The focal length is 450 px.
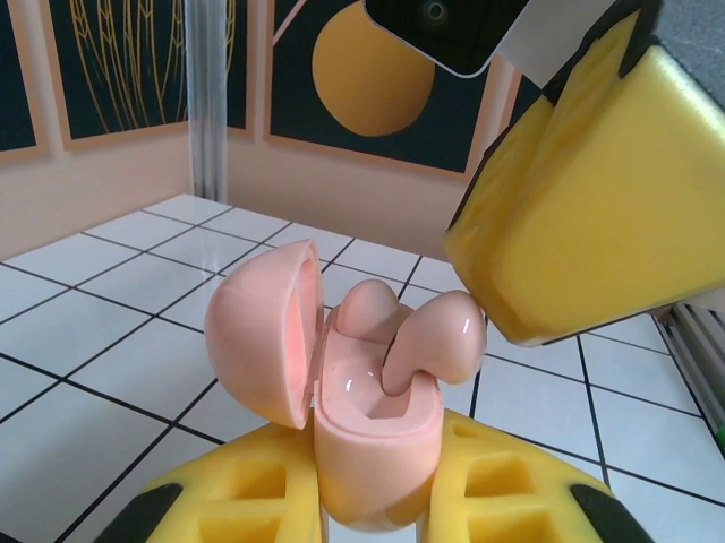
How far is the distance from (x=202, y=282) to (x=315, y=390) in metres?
0.443

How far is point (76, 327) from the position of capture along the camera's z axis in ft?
1.284

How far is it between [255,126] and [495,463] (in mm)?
710

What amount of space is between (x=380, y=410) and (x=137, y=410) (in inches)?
11.92

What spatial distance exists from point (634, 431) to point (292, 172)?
1.856ft

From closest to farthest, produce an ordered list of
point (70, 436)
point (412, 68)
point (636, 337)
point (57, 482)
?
point (57, 482) < point (70, 436) < point (636, 337) < point (412, 68)

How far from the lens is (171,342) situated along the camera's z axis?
39.2 cm

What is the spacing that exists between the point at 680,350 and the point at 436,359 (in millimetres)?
571

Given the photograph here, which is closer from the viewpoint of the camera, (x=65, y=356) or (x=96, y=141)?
(x=65, y=356)

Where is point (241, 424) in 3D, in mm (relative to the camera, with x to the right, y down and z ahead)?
(-85, 109, 322)

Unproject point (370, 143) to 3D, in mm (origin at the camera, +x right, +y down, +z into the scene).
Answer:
(16, -193, 660)

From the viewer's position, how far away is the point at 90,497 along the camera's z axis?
0.260 m

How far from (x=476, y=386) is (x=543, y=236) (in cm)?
35.4

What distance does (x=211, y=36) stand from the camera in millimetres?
656

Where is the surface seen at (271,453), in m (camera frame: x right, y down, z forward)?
(-0.015, 0.031, 0.076)

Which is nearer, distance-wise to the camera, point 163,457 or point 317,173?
point 163,457

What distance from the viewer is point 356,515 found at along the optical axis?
7.1 cm

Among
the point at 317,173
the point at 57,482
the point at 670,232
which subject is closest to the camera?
the point at 670,232

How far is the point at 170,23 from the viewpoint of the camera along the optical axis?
612mm

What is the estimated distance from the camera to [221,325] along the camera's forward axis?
0.071 metres

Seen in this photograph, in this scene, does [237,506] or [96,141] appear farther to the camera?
[96,141]

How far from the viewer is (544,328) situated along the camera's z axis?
68 millimetres

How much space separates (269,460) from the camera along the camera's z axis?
74 millimetres
